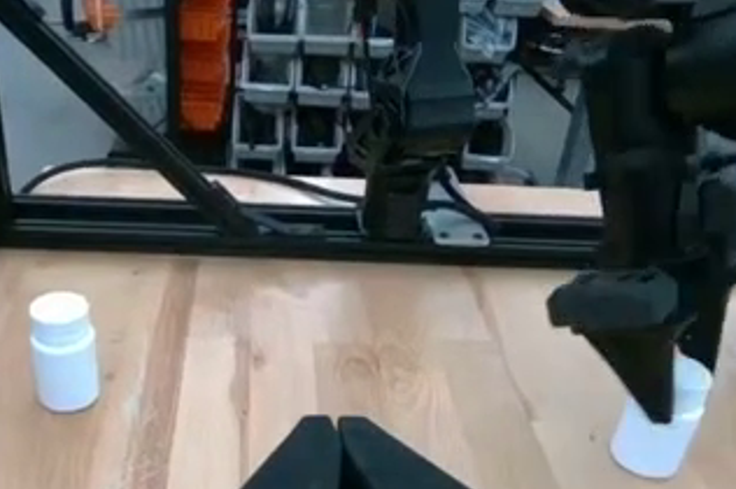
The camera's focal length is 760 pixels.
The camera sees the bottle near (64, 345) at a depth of 46.2 centimeters.
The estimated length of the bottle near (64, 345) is 7.6 centimeters.
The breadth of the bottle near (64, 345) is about 3.6 centimeters.
